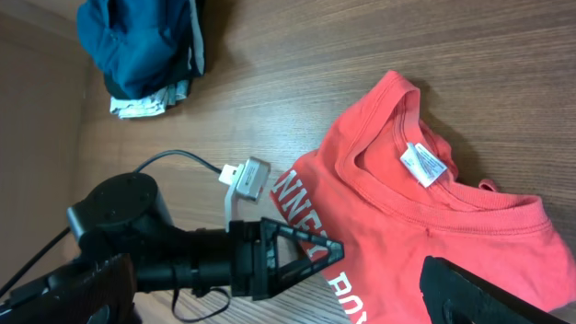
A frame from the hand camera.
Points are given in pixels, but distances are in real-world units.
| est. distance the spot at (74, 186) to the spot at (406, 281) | 88.2 cm. |
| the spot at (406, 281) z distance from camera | 27.6 cm. |
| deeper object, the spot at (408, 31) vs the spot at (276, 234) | The spot at (408, 31). |
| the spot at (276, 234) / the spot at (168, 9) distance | 41.2 cm. |
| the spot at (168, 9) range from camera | 46.6 cm. |
